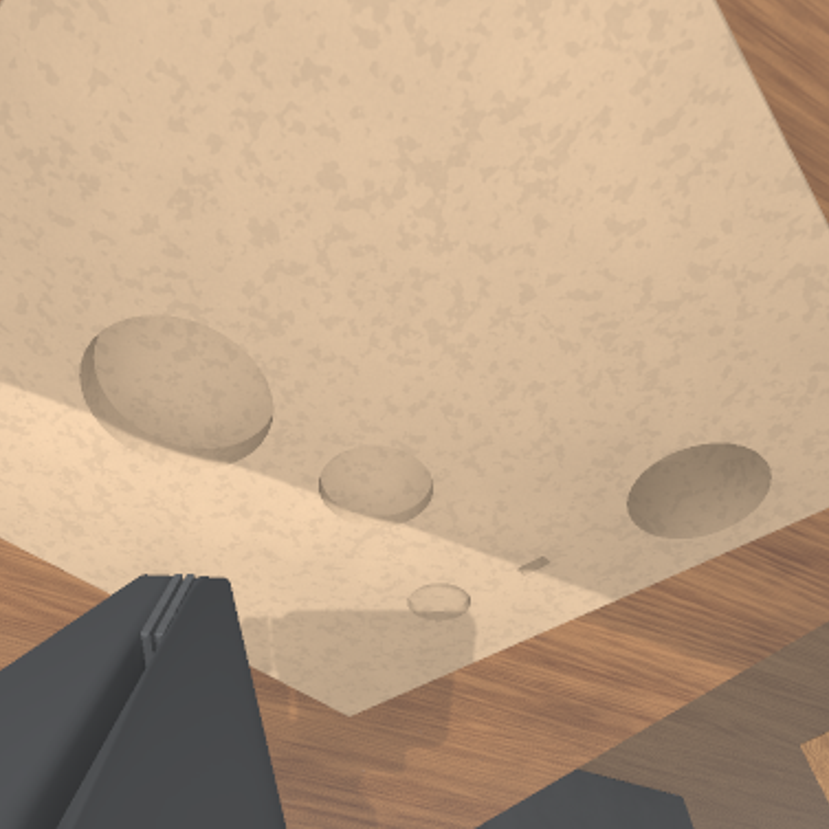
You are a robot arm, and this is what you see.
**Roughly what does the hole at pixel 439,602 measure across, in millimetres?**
20 millimetres

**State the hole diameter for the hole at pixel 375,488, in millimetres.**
31 millimetres

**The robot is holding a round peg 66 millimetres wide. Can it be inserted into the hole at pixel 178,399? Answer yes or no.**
No

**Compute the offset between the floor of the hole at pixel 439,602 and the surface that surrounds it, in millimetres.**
4 millimetres

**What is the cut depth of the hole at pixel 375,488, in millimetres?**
4 millimetres

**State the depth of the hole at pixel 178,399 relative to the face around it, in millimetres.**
8 millimetres

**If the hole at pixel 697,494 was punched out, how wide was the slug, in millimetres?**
36 millimetres

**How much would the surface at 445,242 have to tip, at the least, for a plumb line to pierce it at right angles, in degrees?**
0 degrees

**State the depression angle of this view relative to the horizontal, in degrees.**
52 degrees

